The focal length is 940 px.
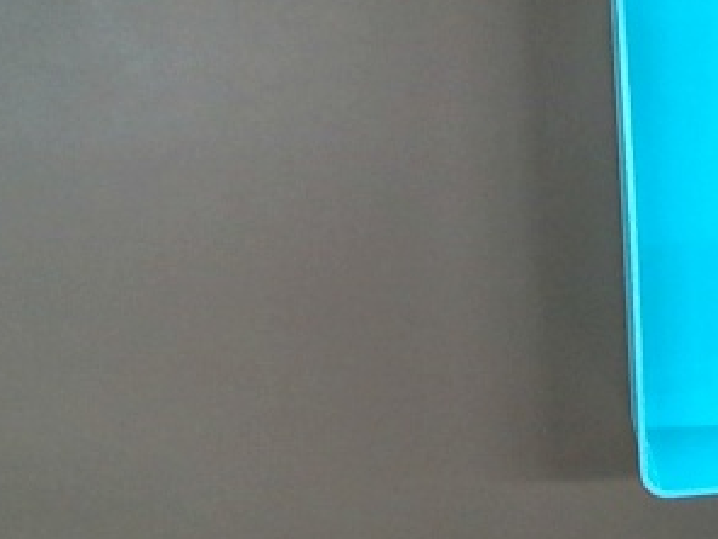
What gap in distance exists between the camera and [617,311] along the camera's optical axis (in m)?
0.59

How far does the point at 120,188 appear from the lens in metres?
0.63

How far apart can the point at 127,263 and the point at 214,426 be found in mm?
121

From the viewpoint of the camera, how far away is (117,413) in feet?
2.13

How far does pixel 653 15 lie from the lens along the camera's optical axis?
1.878ft

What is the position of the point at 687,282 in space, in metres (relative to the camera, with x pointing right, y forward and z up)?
(0.212, 0.585, -0.009)

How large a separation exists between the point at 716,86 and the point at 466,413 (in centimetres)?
26.6

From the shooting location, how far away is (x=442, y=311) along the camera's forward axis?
0.61 meters

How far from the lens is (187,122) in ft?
2.05

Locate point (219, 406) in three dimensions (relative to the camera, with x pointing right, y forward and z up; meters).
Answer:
(-0.089, 0.638, -0.090)

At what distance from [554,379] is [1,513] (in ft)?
1.24

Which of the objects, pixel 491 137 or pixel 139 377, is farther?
pixel 139 377

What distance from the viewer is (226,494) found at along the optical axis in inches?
25.29

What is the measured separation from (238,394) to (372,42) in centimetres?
24.5

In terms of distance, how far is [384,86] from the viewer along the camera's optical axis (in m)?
0.60

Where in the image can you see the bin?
[636,214]

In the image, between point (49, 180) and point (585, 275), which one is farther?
point (49, 180)
